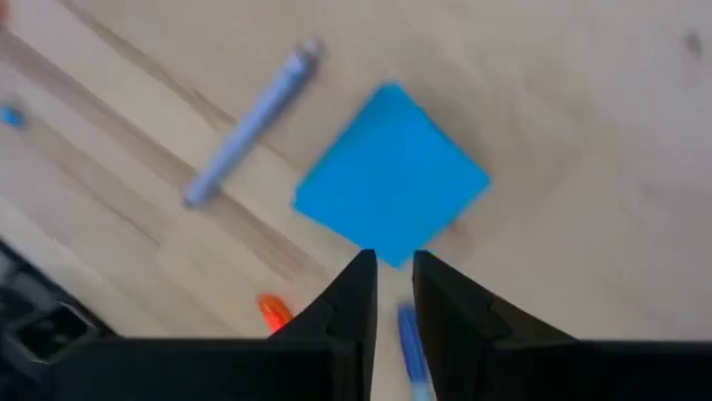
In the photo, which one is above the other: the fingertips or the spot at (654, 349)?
In the photo, the fingertips are above the spot at (654, 349).
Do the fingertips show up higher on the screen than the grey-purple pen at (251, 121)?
No.
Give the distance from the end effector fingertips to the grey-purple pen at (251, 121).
That's about 0.149 m.
